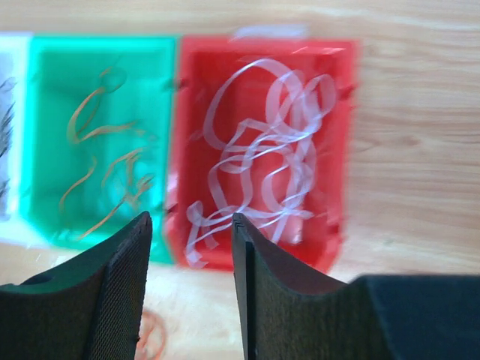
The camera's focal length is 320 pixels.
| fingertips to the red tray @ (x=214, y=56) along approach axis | 133 mm |
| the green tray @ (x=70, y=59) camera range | 259 mm |
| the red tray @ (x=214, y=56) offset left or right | right by 12 mm |
